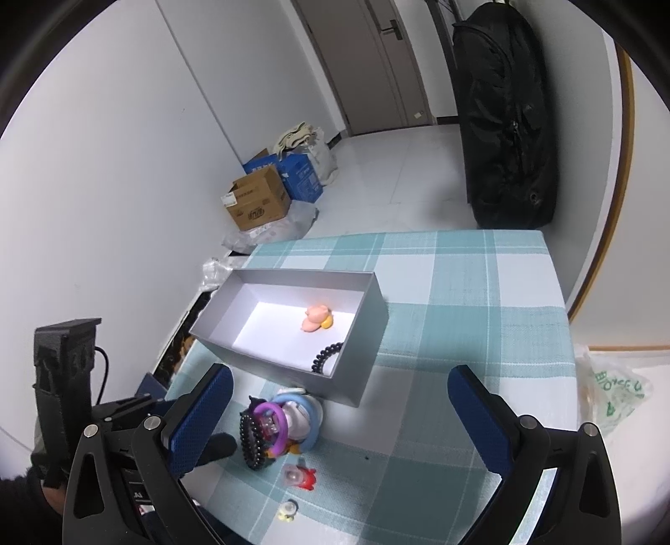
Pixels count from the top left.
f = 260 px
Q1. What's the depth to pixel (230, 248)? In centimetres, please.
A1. 118.5 centimetres

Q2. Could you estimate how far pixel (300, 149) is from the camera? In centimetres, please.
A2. 130.2 centimetres

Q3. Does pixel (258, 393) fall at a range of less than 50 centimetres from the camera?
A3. Yes

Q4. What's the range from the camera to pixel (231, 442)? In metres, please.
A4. 0.141 metres

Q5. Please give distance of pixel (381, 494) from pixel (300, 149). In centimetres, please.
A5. 152.4 centimetres

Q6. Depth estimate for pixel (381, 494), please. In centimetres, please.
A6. 14.2 centimetres

